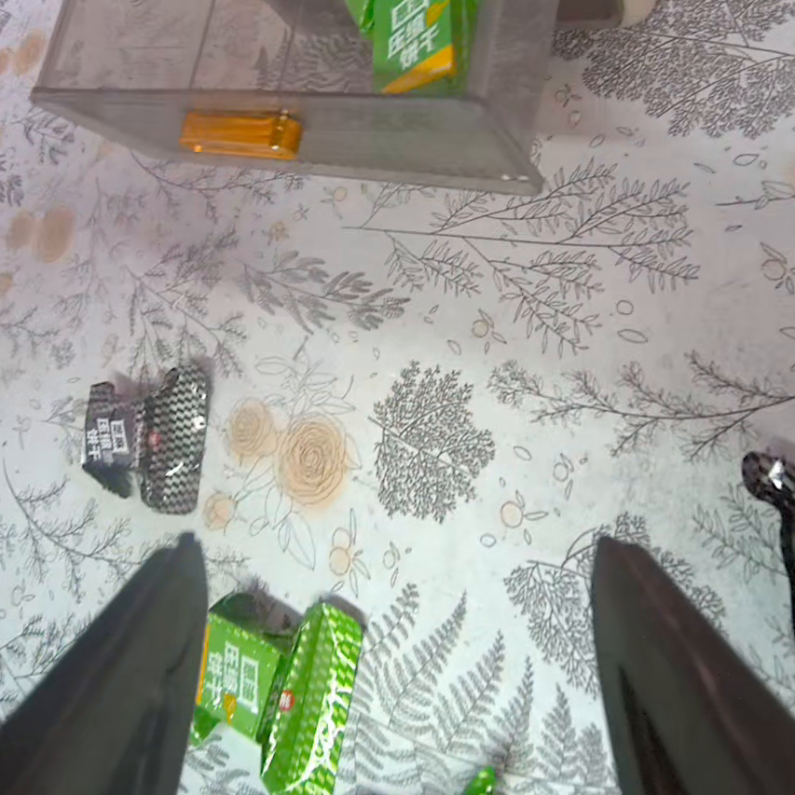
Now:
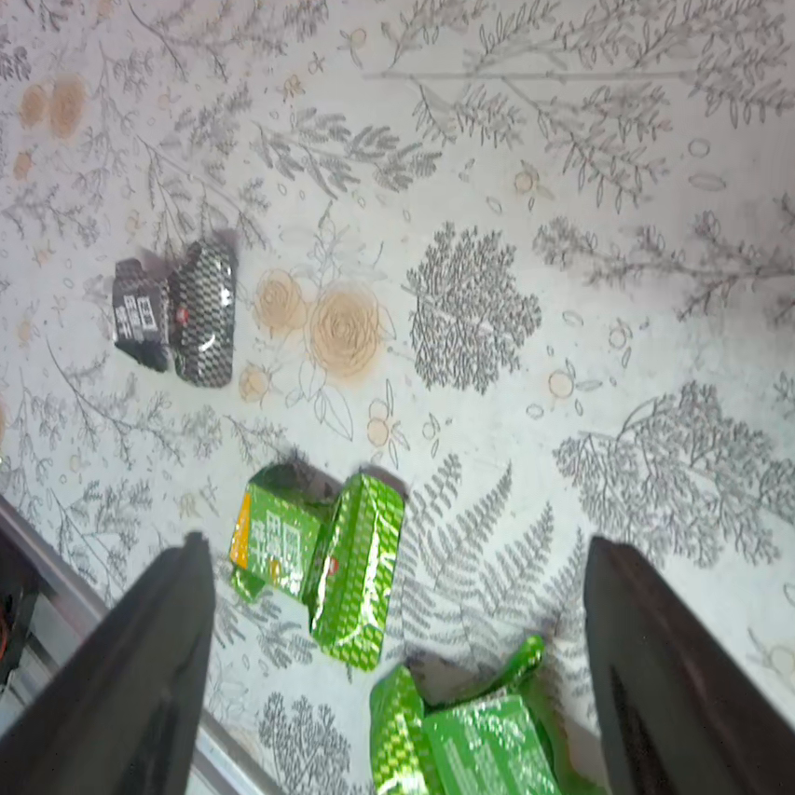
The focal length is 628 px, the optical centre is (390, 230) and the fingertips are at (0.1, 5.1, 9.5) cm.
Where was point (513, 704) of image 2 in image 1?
out of view
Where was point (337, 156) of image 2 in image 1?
[315, 295]
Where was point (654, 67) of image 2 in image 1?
[588, 239]
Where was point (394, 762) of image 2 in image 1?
out of view
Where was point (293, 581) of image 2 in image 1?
[248, 716]
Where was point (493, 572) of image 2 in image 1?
[446, 705]
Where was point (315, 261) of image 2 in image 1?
[288, 391]
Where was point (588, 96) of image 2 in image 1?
[535, 258]
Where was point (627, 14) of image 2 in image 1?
[566, 194]
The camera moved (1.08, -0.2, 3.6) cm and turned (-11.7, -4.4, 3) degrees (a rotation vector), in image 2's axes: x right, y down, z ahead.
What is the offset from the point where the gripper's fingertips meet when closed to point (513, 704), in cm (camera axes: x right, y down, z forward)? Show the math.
Match in image 1: out of view, so can't triangulate
Depth ~ 20.7 cm
Right of the camera ~ 4.1 cm
Down from the camera ~ 14.6 cm
From the fingertips = (right, down, depth) - fingertips = (4.1, 14.6, 20.7) - (0.1, 5.1, 9.5) = (4.0, 9.5, 11.2) cm
Between the fingers? no
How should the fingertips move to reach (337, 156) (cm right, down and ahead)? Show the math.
Match in image 1: (315, 295)
Lens distortion: small
Corrected for the turn = (315, 295) rotated by (11.7, 4.4, -3) degrees = (364, 169)
Parallax in x = 364 - 337 = 27 px
Pixels from centre = 364 - 390 = -26 px
Depth = (focal length * move right - pixels from centre * move ahead) / parallax = (628 * 1.08 - (-26) * 3.6) / 27 = (678.24 - (-93.6)) / 27 = 771.84 / 27 = 28.6 cm
Right of the camera ~ -2.4 cm
Down from the camera ~ -3.2 cm
From the fingertips = (right, down, depth) - fingertips = (-2.4, -3.2, 28.6) - (0.1, 5.1, 9.5) = (-2.5, -8.3, 19.1) cm
Between the fingers? no
